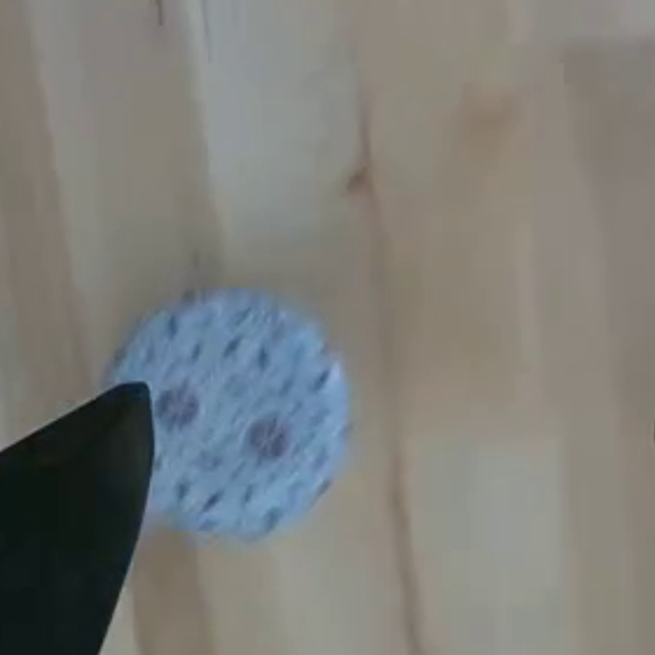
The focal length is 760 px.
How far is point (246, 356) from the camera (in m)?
0.189
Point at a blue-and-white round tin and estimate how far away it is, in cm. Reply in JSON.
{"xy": [230, 415], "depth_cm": 18.8}
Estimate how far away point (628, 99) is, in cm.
22.4
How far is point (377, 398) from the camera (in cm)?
23.0
